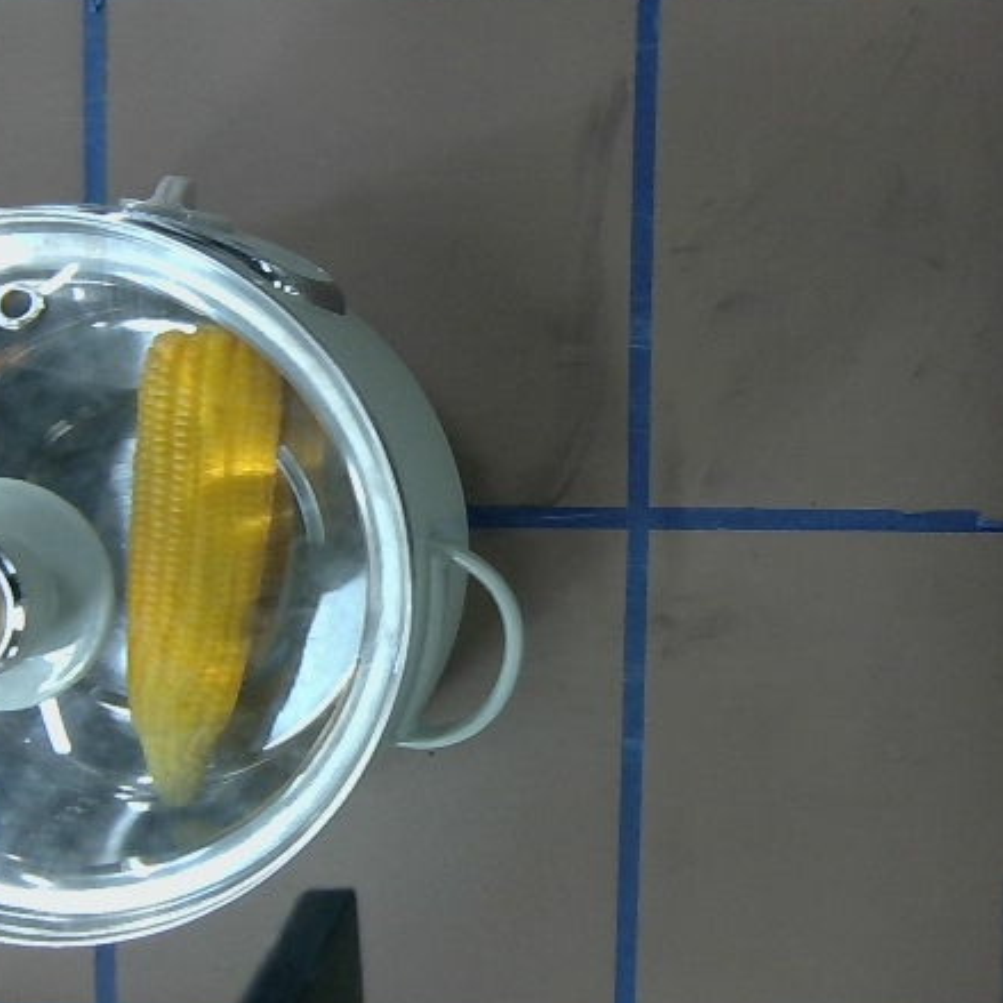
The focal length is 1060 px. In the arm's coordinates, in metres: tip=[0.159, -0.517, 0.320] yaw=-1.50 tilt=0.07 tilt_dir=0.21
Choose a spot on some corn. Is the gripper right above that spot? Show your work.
Corn: at (211, 398)
Spot straight below the gripper: (631, 627)
Error right in the image ≈ -0.143 m
Error up in the image ≈ 0.094 m
Image right, in the arm's axes = (cos(yaw), sin(yaw)) = (cos(-1.50), sin(-1.50)) = (0.071, -0.997)
Image up, in the arm's axes = (-sin(yaw), cos(yaw)) = (0.997, 0.071)
Move = error right * image right + error up * image up = -0.143 * (0.071, -0.997) + 0.094 * (0.997, 0.071) = (0.084, 0.149) m
Target = tip + move = (0.159, -0.517) + (0.084, 0.149) = (0.243, -0.368) m
Length of the move = sqrt(0.084^2 + 0.149^2) = 0.171 m
Lined up (within 0.02 m)? 0.171 >= 0.02, so no
